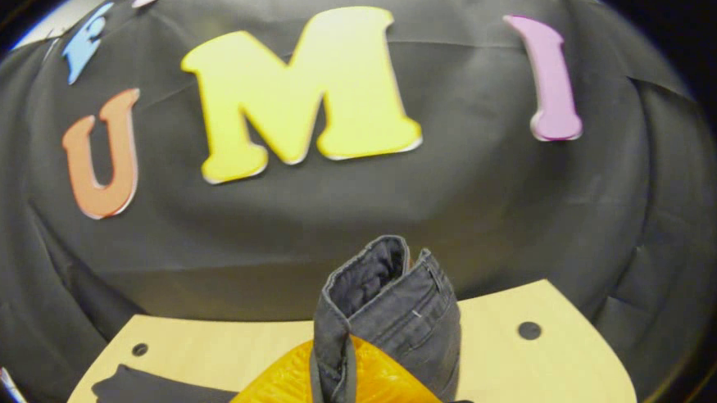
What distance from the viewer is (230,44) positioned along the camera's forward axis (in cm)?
33.4

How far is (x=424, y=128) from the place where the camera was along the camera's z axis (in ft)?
1.240

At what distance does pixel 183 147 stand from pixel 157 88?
162 millimetres

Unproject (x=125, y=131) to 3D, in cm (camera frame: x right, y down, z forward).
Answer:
(-45.3, -18.4, 35.5)

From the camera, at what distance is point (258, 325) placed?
0.494 m

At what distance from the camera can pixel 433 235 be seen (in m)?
0.433

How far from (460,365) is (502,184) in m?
0.356

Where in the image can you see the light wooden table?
(542, 390)

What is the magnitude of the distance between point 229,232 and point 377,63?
395 mm

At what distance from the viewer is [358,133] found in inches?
14.90

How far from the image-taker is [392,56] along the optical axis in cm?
35.1

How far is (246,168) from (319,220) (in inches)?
5.93

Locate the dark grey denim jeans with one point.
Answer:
[391, 316]

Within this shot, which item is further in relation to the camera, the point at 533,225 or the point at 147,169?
the point at 533,225

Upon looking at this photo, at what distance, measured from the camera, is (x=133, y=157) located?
1.211 ft

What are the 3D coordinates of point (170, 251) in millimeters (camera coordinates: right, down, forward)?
(-369, 103, 416)

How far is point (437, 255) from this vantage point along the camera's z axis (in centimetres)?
45.4

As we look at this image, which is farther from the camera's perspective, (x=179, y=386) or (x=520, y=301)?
(x=520, y=301)

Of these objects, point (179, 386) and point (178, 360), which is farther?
point (178, 360)
